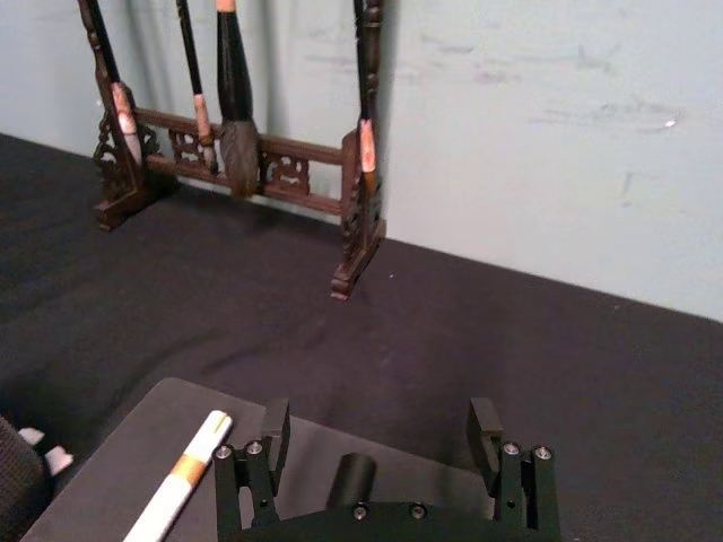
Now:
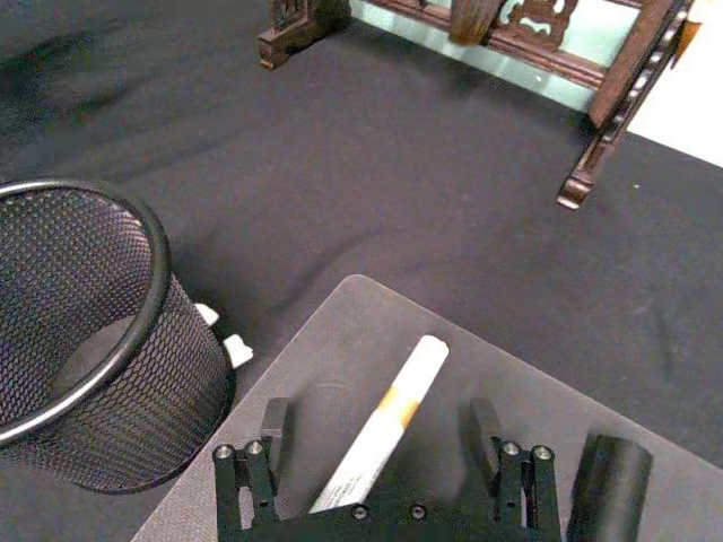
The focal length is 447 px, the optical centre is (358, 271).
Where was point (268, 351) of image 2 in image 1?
[86, 454]
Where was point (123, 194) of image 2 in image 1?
out of view
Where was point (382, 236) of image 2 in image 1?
[192, 345]
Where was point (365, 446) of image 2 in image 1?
[155, 504]
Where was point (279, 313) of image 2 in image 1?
[99, 421]
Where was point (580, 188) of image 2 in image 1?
[340, 283]
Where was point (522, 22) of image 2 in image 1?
[281, 178]
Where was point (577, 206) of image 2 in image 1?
[346, 297]
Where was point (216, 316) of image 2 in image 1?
[41, 435]
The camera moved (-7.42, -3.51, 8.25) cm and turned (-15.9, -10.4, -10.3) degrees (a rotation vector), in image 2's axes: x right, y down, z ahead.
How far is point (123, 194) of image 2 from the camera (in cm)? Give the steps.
Match in image 1: out of view, so can't triangulate
Depth by eye ≈ 14.1 cm
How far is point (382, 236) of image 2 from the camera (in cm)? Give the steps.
Match in image 1: (192, 345)
Lens distortion: small
Corrected for the turn = (192, 345) rotated by (15.9, 10.4, 10.3) degrees = (280, 197)
Shift in x = 280 - 382 = -102 px
Pixels from centre = 280 - 358 = -78 px
Depth = (focal length * move right - pixels from centre * move ahead) / shift = (447 * (-7.42) - (-78) * 8.25) / (-102) = (-3316.74 - (-643.5)) / (-102) = -2673.24 / (-102) = 26.2 cm
